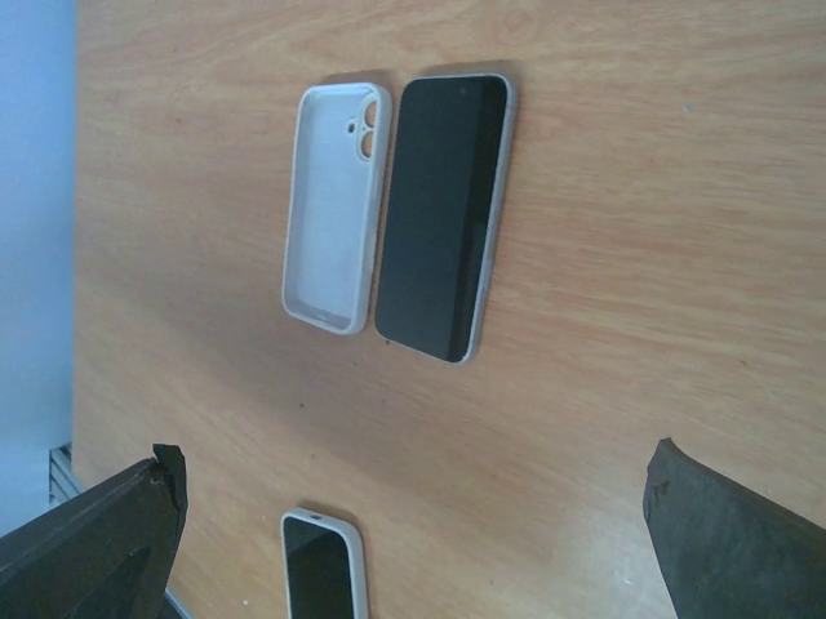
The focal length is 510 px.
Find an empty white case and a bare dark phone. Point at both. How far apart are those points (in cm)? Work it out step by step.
Empty white case: pixel (337, 206), depth ≈ 32.4 cm
Bare dark phone: pixel (443, 212), depth ≈ 26.8 cm
Gap across the image ≈ 6.5 cm
Depth gap = 32.4 − 26.8 = 5.6 cm
Straight-line distance = √(gap across the image² + depth gap²) = √(6.5² + 5.6²) = 8.6 cm
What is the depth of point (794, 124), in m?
0.178
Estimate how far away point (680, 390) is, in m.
0.208
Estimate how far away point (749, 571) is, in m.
0.067
